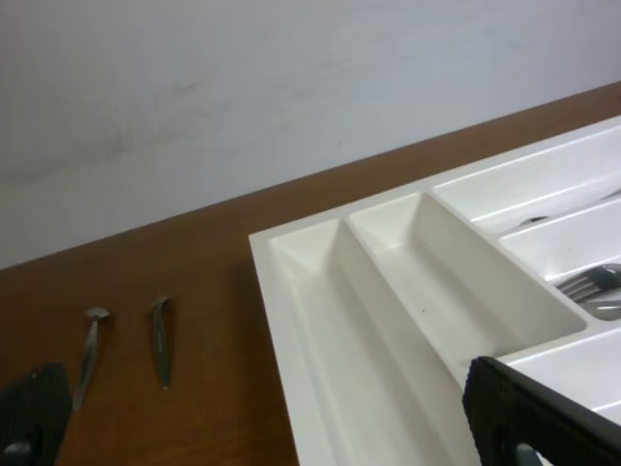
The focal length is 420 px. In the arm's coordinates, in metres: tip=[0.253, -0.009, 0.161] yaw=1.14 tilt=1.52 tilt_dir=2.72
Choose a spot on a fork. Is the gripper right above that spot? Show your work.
Fork: at (610, 277)
Where the gripper would land: below the image
Offset right in the image: about 0.208 m
Offset up in the image: about 0.177 m
Image right, in the arm's axes = (cos(yaw), sin(yaw)) = (cos(1.14), sin(1.14)) = (0.418, 0.909)
Image up, in the arm's axes = (-sin(yaw), cos(yaw)) = (-0.909, 0.418)
Move = offset right * image right + offset up * image up = 0.208 * (0.418, 0.909) + 0.177 * (-0.909, 0.418) = (-0.074, 0.263) m
Goal = tip + move = (0.253, -0.009) + (-0.074, 0.263) = (0.179, 0.254) m
Length of the move = sqrt((-0.074)^2 + 0.263^2) = 0.273 m
Lined up (within 0.02 m)? 0.273 >= 0.02, so no
